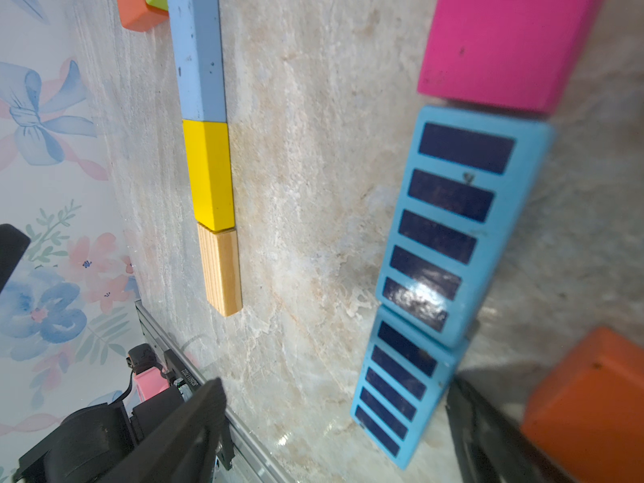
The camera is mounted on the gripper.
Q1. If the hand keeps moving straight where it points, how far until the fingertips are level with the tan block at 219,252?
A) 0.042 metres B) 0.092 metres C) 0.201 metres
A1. B

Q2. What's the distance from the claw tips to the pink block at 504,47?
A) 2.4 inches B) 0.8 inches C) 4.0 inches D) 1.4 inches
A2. C

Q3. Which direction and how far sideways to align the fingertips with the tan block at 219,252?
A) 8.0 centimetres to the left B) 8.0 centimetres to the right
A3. A

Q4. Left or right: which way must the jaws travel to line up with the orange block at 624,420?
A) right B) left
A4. A

